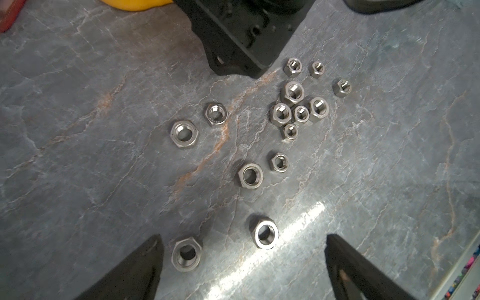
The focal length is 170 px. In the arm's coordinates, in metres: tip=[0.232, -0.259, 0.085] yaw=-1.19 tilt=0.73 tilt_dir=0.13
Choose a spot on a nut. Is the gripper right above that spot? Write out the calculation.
Nut: pixel (187, 249)
Spot straight below the gripper: (226, 221)
Error right in the image: about -0.035 m
Error up in the image: about -0.020 m
Image right, in the arm's axes = (cos(yaw), sin(yaw)) = (cos(-1.19), sin(-1.19)) = (0.372, -0.928)
Image up, in the arm's axes = (-sin(yaw), cos(yaw)) = (0.928, 0.372)
Move = error right * image right + error up * image up = -0.035 * (0.372, -0.928) + (-0.020) * (0.928, 0.372) = (-0.032, 0.025) m
Goal = tip + move = (0.232, -0.259) + (-0.032, 0.025) = (0.200, -0.234) m
Distance to move = sqrt((-0.032)^2 + 0.025^2) = 0.041 m
Lined up (within 0.02 m)? 0.041 >= 0.02, so no
